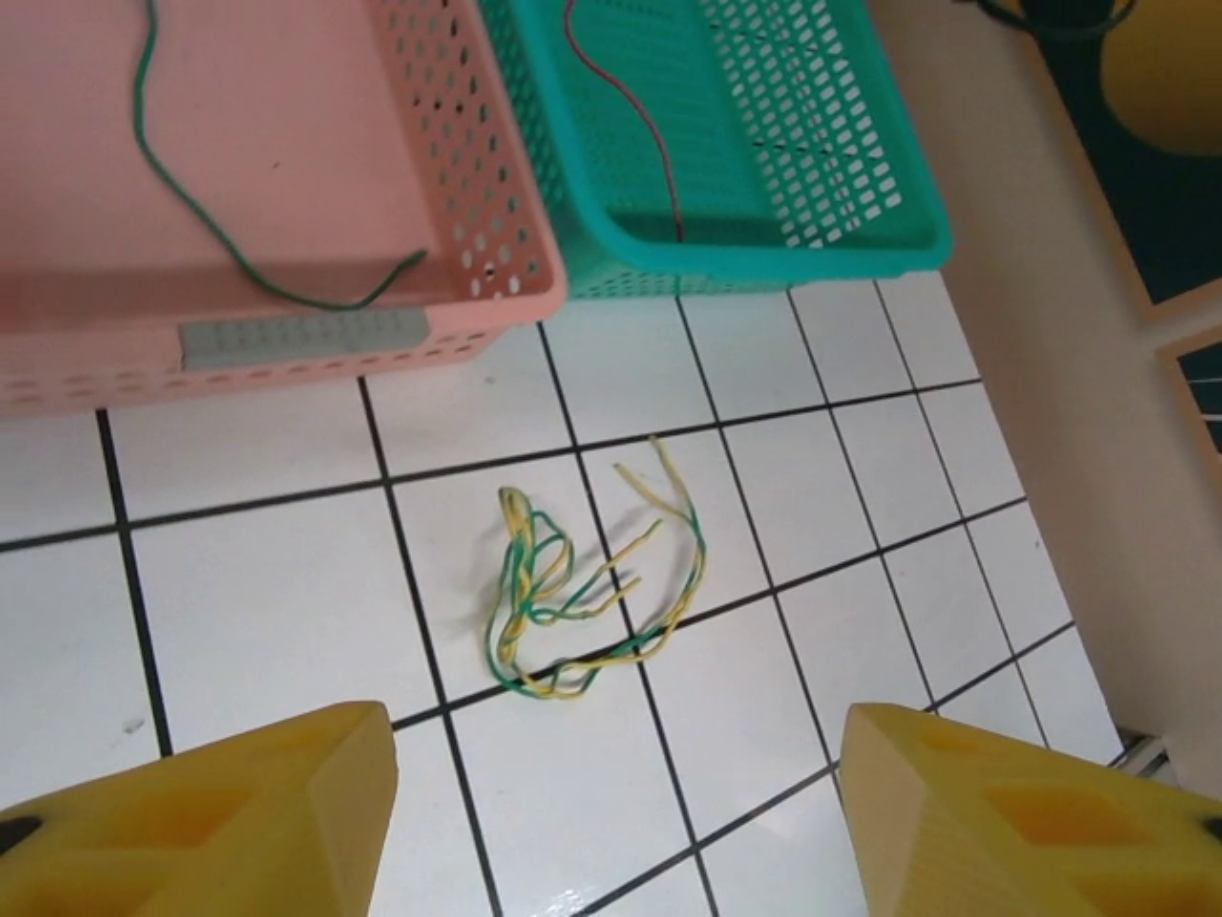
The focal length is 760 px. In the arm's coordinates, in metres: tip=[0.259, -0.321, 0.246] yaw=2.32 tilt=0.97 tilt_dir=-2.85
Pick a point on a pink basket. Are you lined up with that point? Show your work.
Pink basket: at (340, 157)
Where the gripper would land if lowered vertically: (272, 750)
Offset right in the image ≈ -0.011 m (measured in the arm's xy plane; from this camera angle, the point appears right of the landing spot)
Offset up in the image ≈ 0.266 m
Image right, in the arm's axes = (cos(yaw), sin(yaw)) = (cos(2.32), sin(2.32)) = (-0.681, 0.732)
Image up, in the arm's axes = (-sin(yaw), cos(yaw)) = (-0.732, -0.681)
Move = offset right × image right + offset up × image up = -0.011 × (-0.681, 0.732) + 0.266 × (-0.732, -0.681) = (-0.187, -0.189) m
New position = tip + move = (0.259, -0.321) + (-0.187, -0.189) = (0.072, -0.510) m
Length of the move = √((-0.187)² + (-0.189)²) = 0.266 m
Lined up (within 0.02 m)? 0.266 ≥ 0.02, so no
